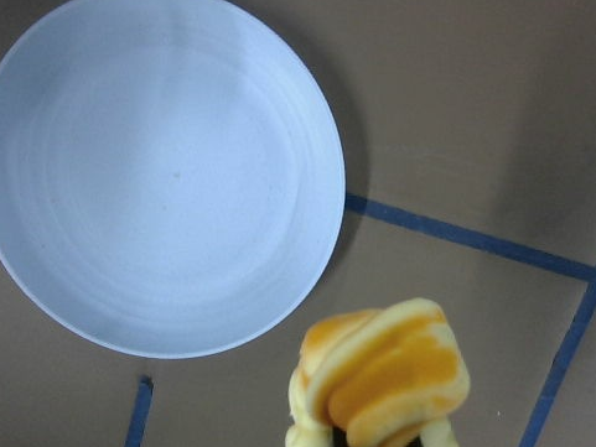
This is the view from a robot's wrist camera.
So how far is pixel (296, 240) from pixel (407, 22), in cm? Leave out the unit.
13.5
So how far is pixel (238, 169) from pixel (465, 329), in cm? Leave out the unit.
16.9
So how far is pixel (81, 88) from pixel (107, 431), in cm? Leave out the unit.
21.6
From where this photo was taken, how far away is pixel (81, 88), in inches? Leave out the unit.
12.9
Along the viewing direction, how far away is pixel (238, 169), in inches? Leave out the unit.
13.2
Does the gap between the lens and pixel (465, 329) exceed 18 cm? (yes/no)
yes
